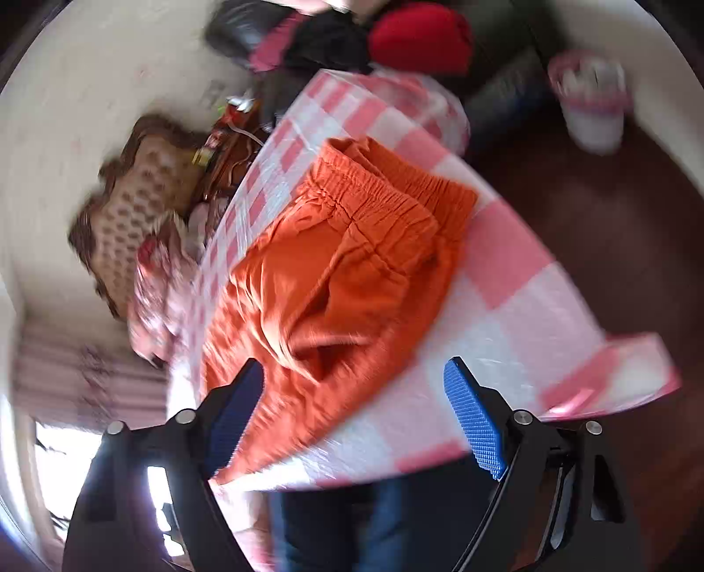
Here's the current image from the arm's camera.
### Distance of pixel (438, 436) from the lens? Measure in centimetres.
14.5

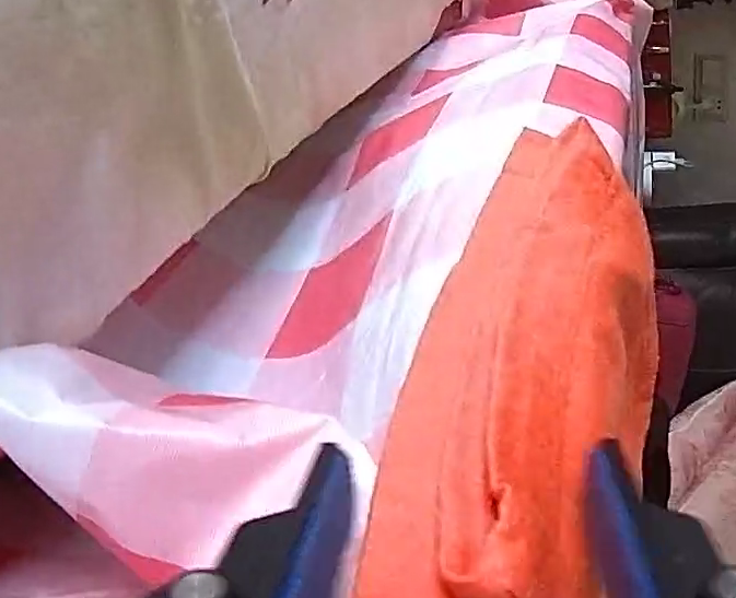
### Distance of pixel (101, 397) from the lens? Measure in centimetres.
15.4

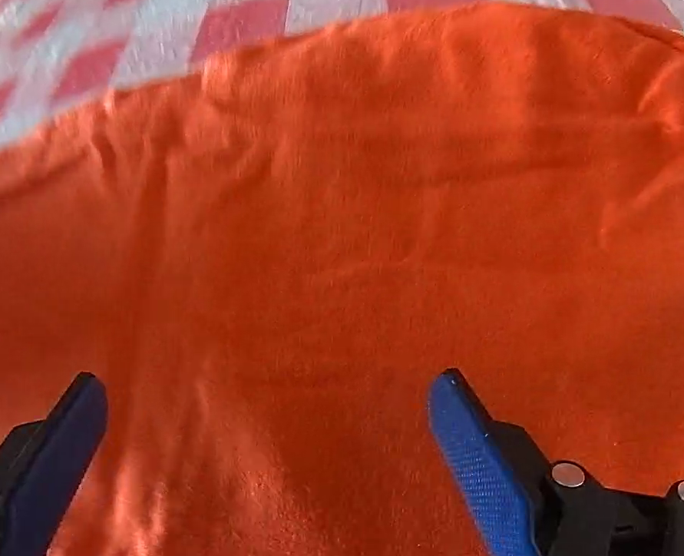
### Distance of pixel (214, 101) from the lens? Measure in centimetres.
19.8

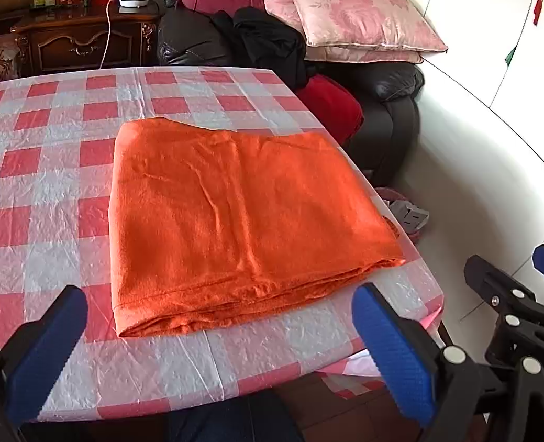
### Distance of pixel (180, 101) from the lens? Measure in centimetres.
47.3

